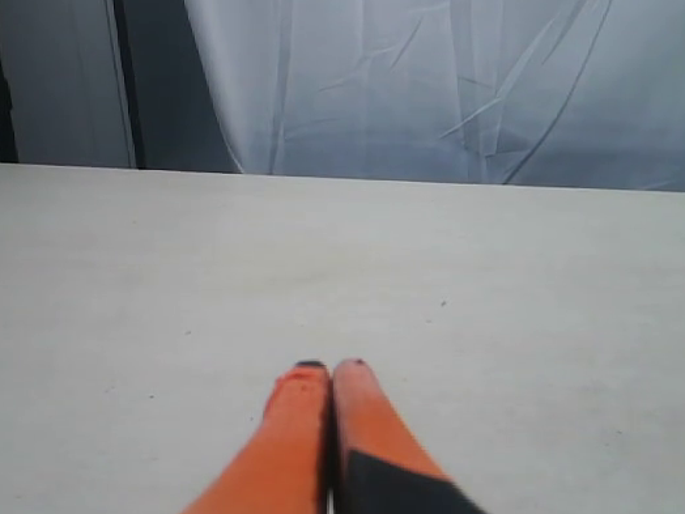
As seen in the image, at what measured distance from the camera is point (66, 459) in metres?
0.340

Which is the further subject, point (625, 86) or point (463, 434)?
point (625, 86)

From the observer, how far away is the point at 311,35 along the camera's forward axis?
2.232 ft

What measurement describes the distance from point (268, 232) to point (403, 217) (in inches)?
5.03

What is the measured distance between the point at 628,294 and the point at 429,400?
20.7 cm

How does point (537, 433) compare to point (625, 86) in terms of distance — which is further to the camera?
point (625, 86)

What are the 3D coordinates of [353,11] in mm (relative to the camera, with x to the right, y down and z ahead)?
(12, -258, 669)

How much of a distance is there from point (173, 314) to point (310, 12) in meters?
0.376

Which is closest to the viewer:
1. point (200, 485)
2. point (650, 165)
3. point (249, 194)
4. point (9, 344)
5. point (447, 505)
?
point (447, 505)

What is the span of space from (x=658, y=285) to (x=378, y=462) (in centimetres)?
49.5

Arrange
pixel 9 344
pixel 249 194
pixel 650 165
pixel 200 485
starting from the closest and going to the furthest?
pixel 200 485, pixel 9 344, pixel 249 194, pixel 650 165

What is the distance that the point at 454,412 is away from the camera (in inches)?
14.99

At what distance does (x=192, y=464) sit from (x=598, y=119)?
1.922 ft

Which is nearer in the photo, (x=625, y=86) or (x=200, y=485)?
(x=200, y=485)

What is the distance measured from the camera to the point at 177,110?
998 mm

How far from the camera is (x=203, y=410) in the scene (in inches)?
14.72

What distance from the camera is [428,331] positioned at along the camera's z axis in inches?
17.61

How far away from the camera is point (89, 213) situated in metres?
0.584

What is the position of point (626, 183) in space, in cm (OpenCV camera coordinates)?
(32.9, -8.5, 75.9)

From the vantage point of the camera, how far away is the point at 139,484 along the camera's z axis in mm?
328

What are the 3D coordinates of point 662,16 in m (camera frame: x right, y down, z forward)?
(0.324, -0.245, 0.662)

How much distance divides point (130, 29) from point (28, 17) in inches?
5.83

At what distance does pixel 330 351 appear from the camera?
16.71 inches
